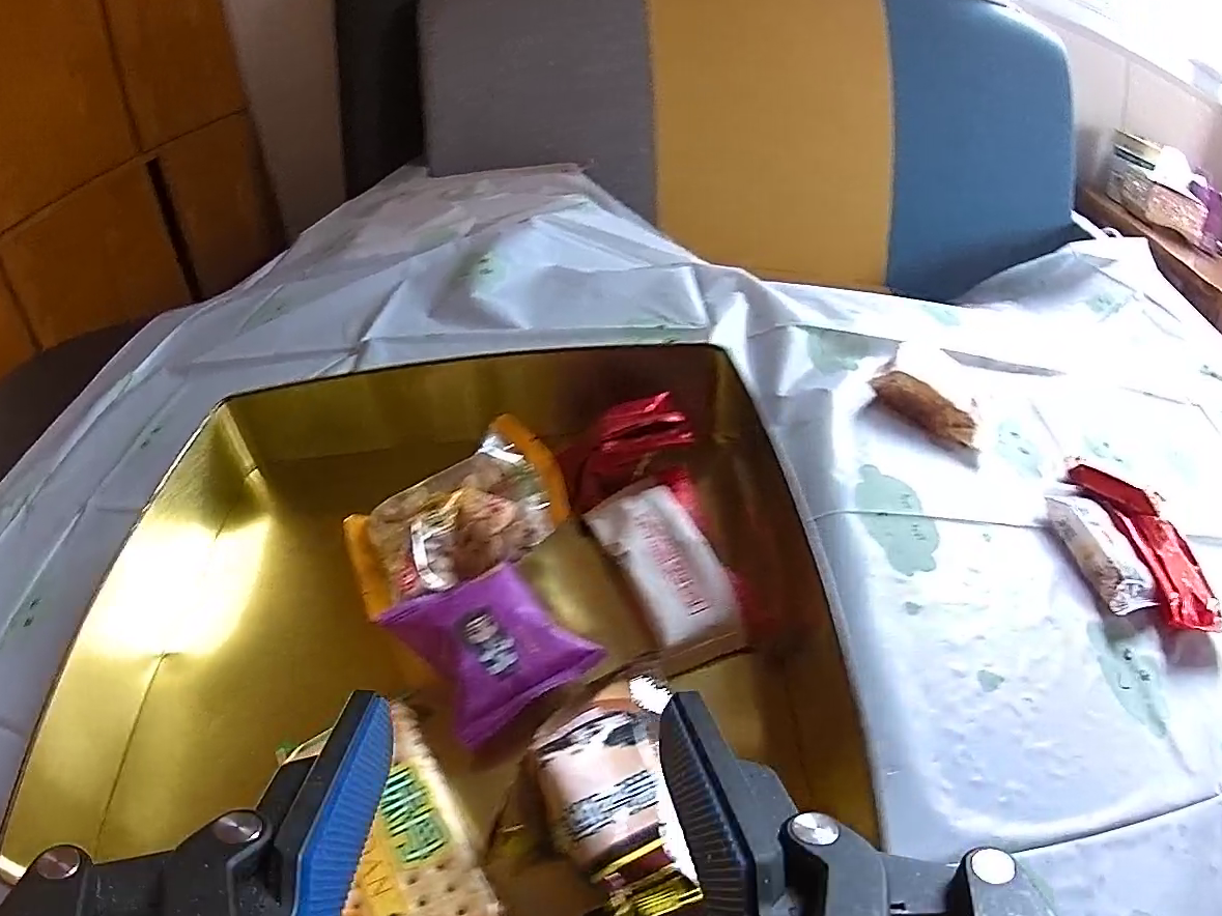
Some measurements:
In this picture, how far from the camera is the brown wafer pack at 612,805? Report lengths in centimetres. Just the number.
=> 15
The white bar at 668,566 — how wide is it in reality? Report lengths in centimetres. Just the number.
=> 3
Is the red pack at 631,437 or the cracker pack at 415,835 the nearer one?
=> cracker pack
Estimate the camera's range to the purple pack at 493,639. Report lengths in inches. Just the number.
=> 8
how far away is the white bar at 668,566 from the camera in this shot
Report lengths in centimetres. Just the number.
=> 23
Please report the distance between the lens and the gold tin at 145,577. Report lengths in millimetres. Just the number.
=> 258
